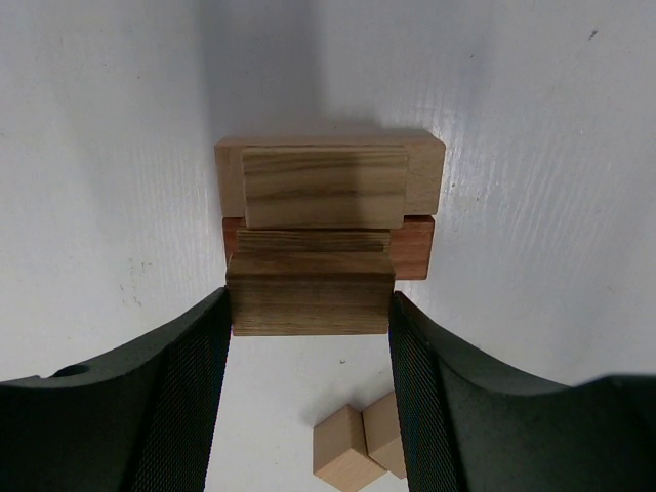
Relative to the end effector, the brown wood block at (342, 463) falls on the right.
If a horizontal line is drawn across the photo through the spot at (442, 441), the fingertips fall above it.
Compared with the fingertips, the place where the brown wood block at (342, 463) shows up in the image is lower.
